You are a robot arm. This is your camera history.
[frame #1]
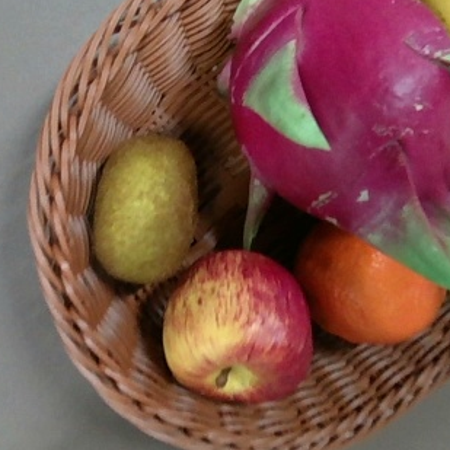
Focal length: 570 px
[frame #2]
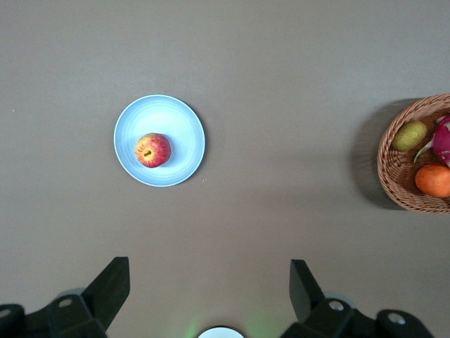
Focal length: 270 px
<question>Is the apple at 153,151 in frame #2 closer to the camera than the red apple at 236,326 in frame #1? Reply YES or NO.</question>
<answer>NO</answer>
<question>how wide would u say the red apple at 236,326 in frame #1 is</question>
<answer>0.068 m</answer>
